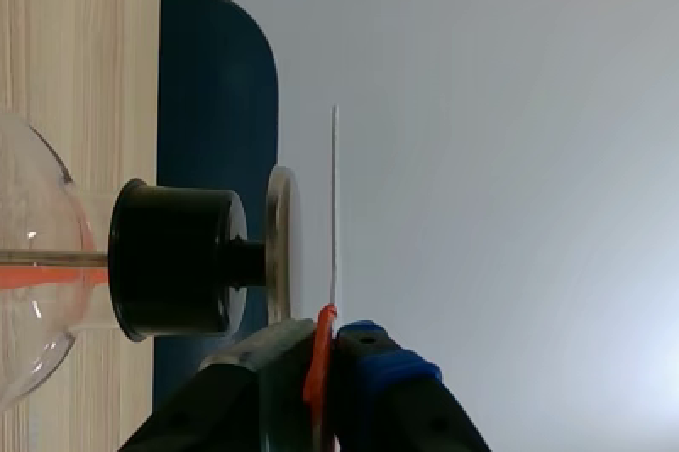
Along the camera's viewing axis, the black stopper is 14.8 centimetres out.
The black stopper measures 3.4 centimetres across.
